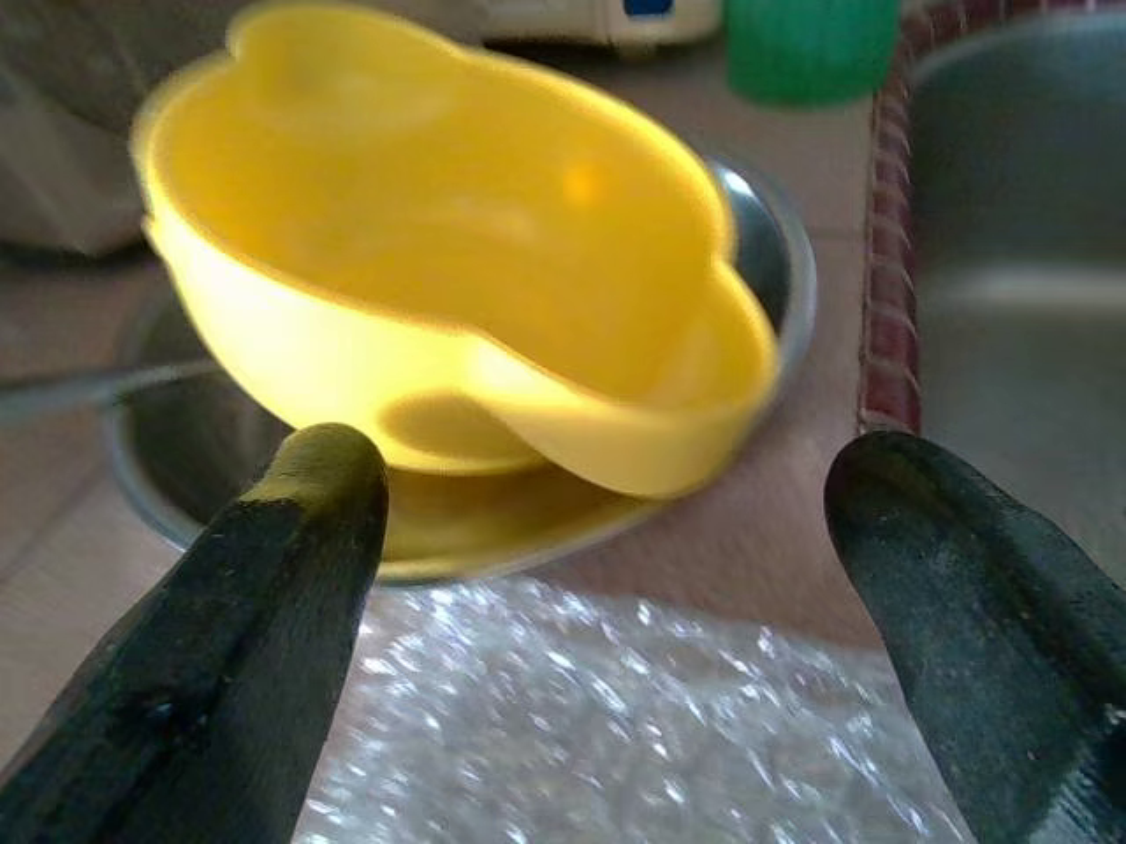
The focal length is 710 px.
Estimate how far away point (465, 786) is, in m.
0.114
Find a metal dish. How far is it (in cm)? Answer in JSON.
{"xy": [486, 514], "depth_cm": 13.8}
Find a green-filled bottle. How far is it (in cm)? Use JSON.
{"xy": [796, 51], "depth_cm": 23.5}
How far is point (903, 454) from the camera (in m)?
0.088
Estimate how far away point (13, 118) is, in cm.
19.6
